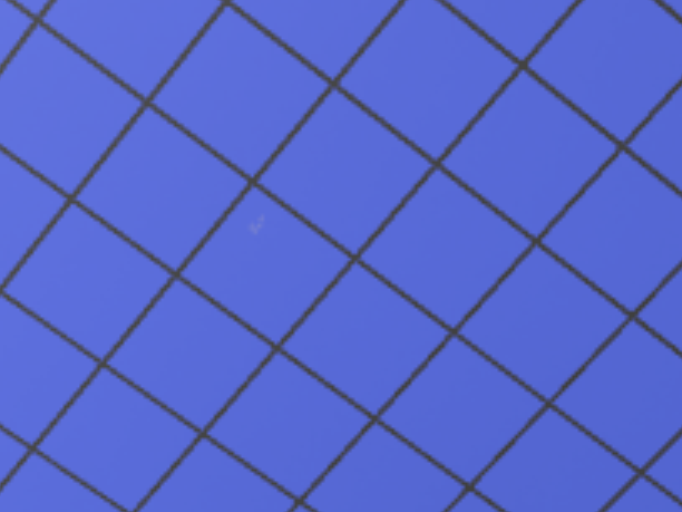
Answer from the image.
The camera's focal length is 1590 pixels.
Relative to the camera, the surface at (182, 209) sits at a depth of 15.5 cm.
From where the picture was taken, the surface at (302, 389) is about 16.2 cm away.
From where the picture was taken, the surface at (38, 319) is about 16.1 cm away.
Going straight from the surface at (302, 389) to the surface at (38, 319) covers 2.8 cm.
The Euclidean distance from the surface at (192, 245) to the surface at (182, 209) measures 0.4 cm.
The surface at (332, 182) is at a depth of 15.4 cm.
